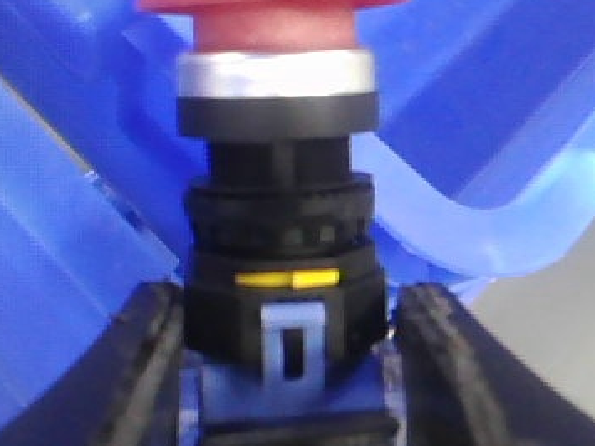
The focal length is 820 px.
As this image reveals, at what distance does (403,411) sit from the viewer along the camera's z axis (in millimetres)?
103

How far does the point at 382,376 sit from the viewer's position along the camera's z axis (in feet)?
0.362

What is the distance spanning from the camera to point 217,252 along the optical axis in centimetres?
11.3

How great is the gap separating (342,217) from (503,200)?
0.315 ft

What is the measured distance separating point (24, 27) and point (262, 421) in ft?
0.542

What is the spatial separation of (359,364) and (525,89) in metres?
0.356

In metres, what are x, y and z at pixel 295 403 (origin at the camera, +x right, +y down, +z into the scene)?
(0.000, 0.023, 0.110)

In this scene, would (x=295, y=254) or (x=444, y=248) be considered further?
(x=444, y=248)

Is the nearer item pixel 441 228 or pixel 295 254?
pixel 295 254

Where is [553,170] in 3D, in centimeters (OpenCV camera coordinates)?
(6.1, -1.3, 19.9)

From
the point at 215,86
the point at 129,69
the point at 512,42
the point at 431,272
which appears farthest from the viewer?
the point at 512,42

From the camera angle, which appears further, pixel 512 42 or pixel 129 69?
pixel 512 42

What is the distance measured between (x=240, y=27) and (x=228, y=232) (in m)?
0.027

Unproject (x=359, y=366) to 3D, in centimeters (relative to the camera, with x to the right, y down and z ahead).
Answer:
(0.8, 1.9, 11.3)

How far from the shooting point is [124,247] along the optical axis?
0.568 feet

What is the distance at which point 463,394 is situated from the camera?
84 millimetres

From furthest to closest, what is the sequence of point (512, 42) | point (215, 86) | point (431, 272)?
point (512, 42) > point (431, 272) > point (215, 86)

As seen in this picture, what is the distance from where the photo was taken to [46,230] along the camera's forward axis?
6.74 inches

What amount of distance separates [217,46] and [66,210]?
7.8cm

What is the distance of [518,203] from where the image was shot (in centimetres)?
19.3

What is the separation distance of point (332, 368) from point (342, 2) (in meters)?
0.048

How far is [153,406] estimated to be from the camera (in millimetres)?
84

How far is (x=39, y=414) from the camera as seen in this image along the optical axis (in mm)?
80
